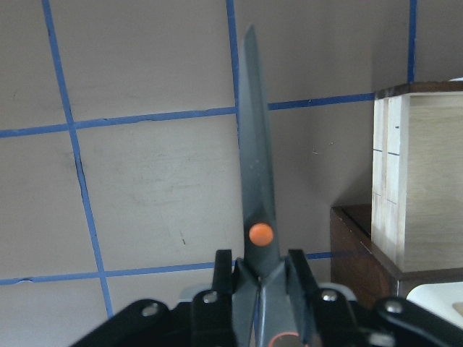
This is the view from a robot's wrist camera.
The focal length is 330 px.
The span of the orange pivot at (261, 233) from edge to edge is 1 centimeter.
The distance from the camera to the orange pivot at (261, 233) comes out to 14 centimeters.
